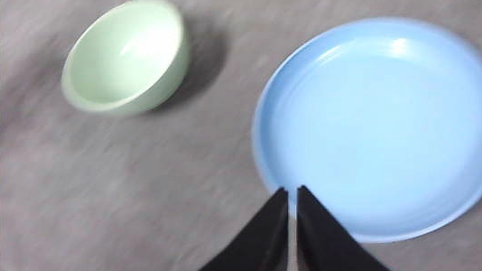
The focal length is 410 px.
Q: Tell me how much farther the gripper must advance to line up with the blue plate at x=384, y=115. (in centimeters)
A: Approx. 22.4 centimetres.
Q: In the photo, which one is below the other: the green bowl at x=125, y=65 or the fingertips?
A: In the photo, the fingertips are below the green bowl at x=125, y=65.
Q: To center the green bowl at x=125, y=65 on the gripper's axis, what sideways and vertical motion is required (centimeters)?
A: The sideways and vertical offset from the gripper's axis to the green bowl at x=125, y=65 is 19.2 centimetres left and 5.9 centimetres down.
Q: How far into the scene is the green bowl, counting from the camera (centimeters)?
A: Close to 47.5 centimetres.
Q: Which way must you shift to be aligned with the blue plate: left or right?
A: Right, I think.
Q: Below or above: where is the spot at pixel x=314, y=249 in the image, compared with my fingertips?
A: The spot at pixel x=314, y=249 appears below the fingertips in the image.
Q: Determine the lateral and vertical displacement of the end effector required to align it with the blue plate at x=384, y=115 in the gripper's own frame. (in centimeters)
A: It's 8.2 centimetres right and 6.7 centimetres down in the gripper's frame.
